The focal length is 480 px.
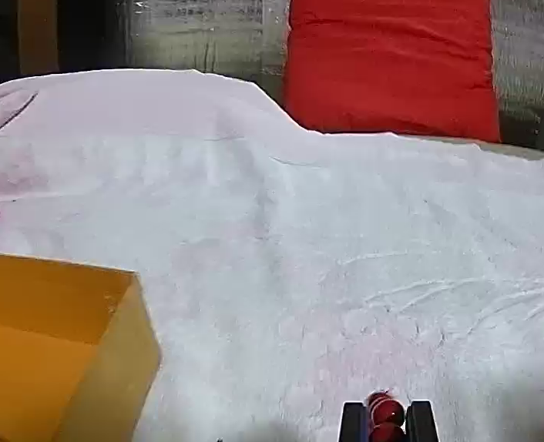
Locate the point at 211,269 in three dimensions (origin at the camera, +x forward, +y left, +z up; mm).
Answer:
(357, 46, -36)

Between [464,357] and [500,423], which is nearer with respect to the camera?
[500,423]

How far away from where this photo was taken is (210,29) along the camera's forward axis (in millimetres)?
989

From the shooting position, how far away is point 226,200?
1.511 ft

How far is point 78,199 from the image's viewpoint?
0.50 meters

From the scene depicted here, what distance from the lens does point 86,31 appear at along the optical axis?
3.033ft

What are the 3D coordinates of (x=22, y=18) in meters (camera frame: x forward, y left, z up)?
(0.777, 0.506, 0.405)

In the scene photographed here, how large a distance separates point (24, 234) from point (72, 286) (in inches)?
8.77

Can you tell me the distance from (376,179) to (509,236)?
6.45 inches

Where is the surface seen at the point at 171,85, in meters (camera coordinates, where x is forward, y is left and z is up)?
(0.645, 0.148, 0.192)

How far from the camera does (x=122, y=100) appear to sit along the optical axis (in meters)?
0.61

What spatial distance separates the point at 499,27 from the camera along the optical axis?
0.90 metres

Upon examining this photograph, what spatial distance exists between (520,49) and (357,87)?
444 mm

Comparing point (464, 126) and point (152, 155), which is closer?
point (152, 155)

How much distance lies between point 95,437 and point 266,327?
0.14 metres

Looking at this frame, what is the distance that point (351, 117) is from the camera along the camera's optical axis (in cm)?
77.2

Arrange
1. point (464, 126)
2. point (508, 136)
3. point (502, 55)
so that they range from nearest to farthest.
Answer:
point (464, 126) < point (502, 55) < point (508, 136)

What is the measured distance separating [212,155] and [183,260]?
19.9cm

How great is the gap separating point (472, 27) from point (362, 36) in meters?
0.23

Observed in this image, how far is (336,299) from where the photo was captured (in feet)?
1.04

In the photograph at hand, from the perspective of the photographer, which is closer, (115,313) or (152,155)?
(115,313)

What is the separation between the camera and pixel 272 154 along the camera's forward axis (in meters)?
0.54

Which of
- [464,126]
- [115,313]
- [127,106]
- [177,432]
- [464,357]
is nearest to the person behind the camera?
[115,313]
